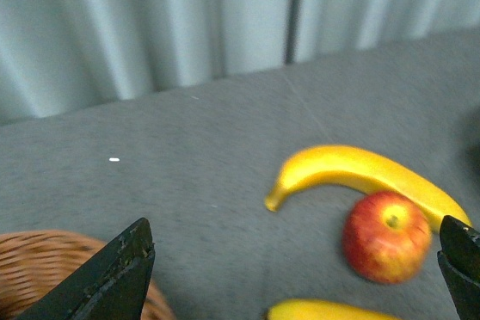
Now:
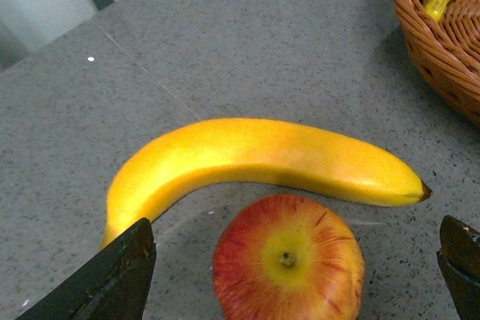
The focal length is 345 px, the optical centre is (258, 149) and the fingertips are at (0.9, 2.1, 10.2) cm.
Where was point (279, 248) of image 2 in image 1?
[391, 212]
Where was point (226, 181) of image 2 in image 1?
[347, 187]
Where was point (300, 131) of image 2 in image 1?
[406, 171]
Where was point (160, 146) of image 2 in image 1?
[322, 150]
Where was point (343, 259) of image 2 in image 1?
[425, 228]
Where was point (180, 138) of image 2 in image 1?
[336, 150]
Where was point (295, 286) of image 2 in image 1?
[397, 231]
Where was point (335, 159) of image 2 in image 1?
[422, 192]
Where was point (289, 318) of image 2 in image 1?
[392, 242]
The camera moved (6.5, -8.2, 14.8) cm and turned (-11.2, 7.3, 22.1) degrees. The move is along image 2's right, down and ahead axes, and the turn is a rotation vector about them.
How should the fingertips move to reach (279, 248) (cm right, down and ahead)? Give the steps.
Match in image 1: (391, 212)
Lens distortion: small
Corrected for the turn = (391, 212) rotated by (11.2, -7.3, -22.1) degrees = (344, 100)
Parallax in y = 100 − 248 = -148 px
Pixels from centre = 100 − 149 = -49 px
Depth = (focal length × move down − pixels from centre × move ahead) ÷ parallax = (345 × (-8.2) − (-49) × 14.8) ÷ (-148) = (-2829 − (-725.2)) ÷ (-148) = -2103.8 ÷ (-148) = 14.2 cm
Right of the camera = (x − centre x) × depth ÷ focal length = (279 − 258) × 14.2 ÷ 345 = 0.9 cm
Down from the camera = (y − centre y) × depth ÷ focal length = (248 − 149) × 14.2 ÷ 345 = 4.1 cm
Offset = (right, down, depth) − fingertips = (0.9, 4.1, 14.2) − (0.9, 2.1, 10.2) = (0.0, 2.0, 4.0) cm
Between the fingers? no
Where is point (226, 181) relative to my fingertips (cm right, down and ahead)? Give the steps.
Match in image 1: (347, 187)
Lens distortion: small
Corrected for the turn = (347, 187) rotated by (11.2, -7.3, -22.1) degrees = (297, 93)
Parallax in y = 93 − 181 = -88 px
Pixels from centre = 93 − 149 = -56 px
Depth = (focal length × move down − pixels from centre × move ahead) ÷ parallax = (345 × (-8.2) − (-56) × 14.8) ÷ (-88) = (-2829 − (-828.8)) ÷ (-88) = -2000.2 ÷ (-88) = 22.7 cm
Right of the camera = (x − centre x) × depth ÷ focal length = (226 − 258) × 22.7 ÷ 345 = -2.1 cm
Down from the camera = (y − centre y) × depth ÷ focal length = (181 − 149) × 22.7 ÷ 345 = 2.1 cm
Offset = (right, down, depth) − fingertips = (-2.1, 2.1, 22.7) − (0.9, 2.1, 10.2) = (-3.0, 0.0, 12.5) cm
Between the fingers? no
